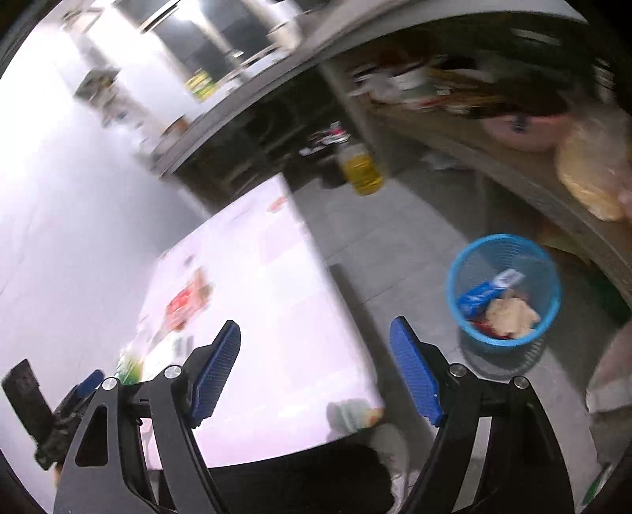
The surface at (407, 200) is at a depth of 96.6 centimetres.
From where the picture was taken, the surface at (287, 179) is about 161.3 centimetres away.
The surface at (224, 277) lies at roughly 39.4 centimetres from the camera.
Between the surface at (218, 87) and the surface at (172, 142), the one more in the foreground is the surface at (172, 142).
